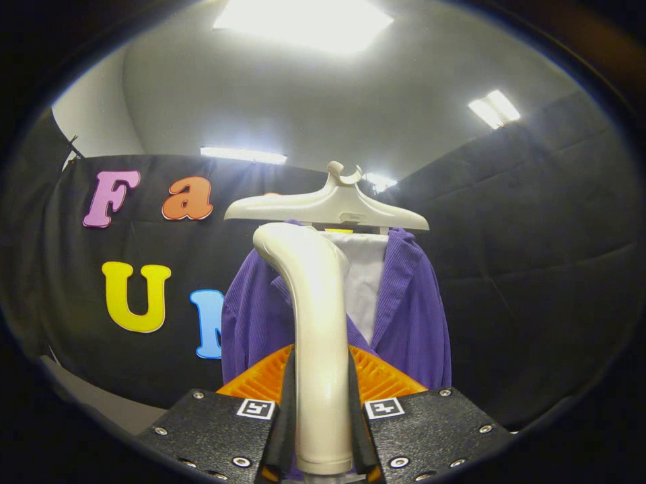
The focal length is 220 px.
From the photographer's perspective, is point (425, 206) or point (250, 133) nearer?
point (425, 206)

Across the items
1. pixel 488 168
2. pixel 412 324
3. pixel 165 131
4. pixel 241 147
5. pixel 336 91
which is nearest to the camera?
pixel 412 324

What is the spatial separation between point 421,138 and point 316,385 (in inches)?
110.47

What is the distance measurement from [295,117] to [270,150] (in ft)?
2.342

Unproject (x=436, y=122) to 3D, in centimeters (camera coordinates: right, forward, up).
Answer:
(123.0, 182.6, 150.6)

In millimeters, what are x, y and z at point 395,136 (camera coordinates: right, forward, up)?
(838, 2196, 1411)

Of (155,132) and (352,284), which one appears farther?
(155,132)

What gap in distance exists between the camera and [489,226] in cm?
60.9

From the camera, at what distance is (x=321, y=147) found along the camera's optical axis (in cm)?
248.0

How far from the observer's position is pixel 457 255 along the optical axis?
72.6 centimetres

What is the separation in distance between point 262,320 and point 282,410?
20.4 centimetres

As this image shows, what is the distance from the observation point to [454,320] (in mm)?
671

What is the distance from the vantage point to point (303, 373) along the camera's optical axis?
9.8cm

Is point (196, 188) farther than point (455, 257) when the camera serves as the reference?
Yes

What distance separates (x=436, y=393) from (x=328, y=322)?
0.076m

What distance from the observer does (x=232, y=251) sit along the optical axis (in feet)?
2.736

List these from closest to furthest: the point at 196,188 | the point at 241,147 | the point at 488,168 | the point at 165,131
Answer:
the point at 488,168 < the point at 196,188 < the point at 165,131 < the point at 241,147

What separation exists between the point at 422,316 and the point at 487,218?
56.6 centimetres

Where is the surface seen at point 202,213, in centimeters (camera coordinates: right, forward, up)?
(-51.1, 83.7, 14.5)

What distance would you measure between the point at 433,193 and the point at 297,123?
181.9 cm

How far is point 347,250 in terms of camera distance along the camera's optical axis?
34.1 cm

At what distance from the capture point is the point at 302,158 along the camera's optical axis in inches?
107.13

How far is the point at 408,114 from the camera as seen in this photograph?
1.783 m
